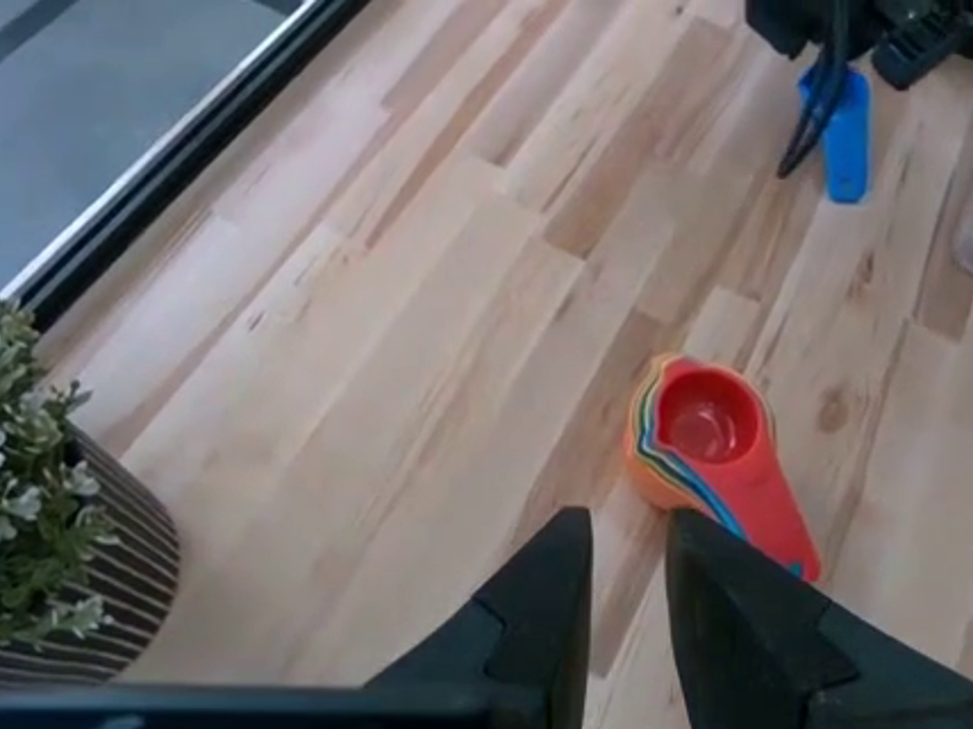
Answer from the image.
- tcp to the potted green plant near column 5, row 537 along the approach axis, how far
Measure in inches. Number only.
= 4.8
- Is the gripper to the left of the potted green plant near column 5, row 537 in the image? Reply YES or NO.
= NO.
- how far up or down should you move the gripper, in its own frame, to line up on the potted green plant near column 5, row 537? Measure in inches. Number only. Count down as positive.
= 2.7
